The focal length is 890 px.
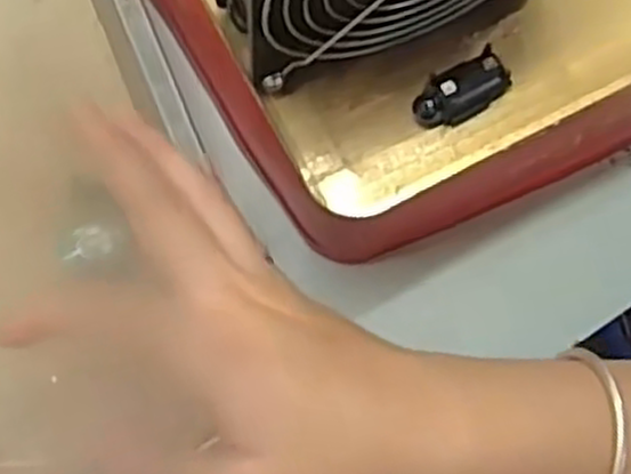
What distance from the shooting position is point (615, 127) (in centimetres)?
35.7

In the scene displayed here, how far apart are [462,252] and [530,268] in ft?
0.101

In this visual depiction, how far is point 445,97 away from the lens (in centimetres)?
31.5

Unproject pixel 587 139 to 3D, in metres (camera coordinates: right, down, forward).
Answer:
(0.107, -0.038, 0.354)

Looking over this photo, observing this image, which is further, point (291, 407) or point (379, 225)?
point (379, 225)

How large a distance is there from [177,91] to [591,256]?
7.63 inches

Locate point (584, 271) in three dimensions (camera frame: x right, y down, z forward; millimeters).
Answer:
(119, 15, 397)

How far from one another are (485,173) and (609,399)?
3.59 inches

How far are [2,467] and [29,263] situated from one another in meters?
0.081

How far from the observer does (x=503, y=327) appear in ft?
1.305

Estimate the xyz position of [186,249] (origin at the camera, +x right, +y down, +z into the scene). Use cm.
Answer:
(-4.1, 0.4, 28.2)

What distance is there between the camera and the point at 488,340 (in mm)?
397

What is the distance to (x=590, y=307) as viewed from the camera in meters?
0.396

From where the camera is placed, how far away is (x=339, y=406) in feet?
0.934

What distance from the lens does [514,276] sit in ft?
1.305

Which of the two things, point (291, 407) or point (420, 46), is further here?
point (420, 46)

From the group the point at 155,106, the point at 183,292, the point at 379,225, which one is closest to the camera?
the point at 183,292

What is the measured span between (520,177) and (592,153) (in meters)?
0.041

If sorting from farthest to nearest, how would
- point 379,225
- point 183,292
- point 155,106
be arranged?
point 155,106
point 379,225
point 183,292

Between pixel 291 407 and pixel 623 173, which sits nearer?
pixel 291 407

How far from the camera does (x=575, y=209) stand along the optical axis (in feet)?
1.298

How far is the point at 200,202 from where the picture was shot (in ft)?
0.963

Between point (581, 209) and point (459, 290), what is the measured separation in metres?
0.064
